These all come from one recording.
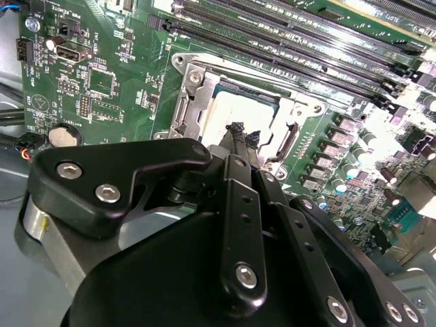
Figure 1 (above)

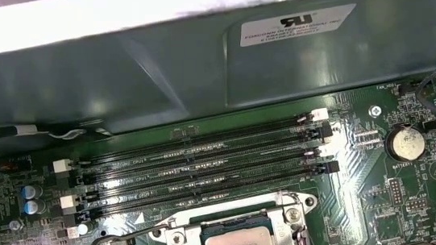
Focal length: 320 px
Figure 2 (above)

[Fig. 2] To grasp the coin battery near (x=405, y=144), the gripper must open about 24 millimeters.
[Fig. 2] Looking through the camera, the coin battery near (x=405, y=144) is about 193 millimeters away.
